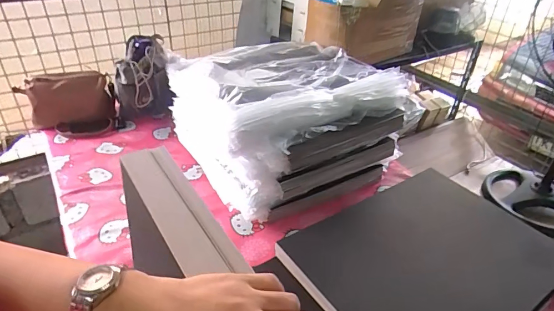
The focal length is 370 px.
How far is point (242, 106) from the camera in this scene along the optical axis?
0.80 m

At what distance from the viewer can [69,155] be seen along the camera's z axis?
1.11 m

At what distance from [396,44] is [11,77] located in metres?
1.30

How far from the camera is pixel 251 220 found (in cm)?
90.6

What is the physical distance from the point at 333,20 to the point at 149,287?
1.20 metres

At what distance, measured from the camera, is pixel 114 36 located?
4.319ft

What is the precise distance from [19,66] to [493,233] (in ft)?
4.57

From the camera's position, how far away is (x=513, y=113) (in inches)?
72.04

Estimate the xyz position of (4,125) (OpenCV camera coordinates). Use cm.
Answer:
(-90.0, -9.8, 125.7)

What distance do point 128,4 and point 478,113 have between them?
189.4 centimetres

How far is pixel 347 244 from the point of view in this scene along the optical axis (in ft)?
2.64

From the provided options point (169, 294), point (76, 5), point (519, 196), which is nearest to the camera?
point (169, 294)

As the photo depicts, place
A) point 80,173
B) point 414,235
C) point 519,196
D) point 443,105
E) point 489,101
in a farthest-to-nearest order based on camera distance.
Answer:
1. point 489,101
2. point 443,105
3. point 519,196
4. point 80,173
5. point 414,235

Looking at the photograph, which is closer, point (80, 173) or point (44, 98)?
point (80, 173)

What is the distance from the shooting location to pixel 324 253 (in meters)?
0.79

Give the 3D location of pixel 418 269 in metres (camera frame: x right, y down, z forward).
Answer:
(0.302, 0.244, 0.784)

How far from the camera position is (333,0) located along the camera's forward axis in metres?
1.21

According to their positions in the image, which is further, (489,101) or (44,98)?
(489,101)

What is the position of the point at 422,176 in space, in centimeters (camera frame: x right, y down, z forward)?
(37.1, 5.4, 95.1)

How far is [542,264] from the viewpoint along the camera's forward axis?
28.30 inches

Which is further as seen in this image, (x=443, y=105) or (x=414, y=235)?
(x=443, y=105)

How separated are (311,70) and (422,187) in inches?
17.20

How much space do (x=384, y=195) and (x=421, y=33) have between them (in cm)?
89.3
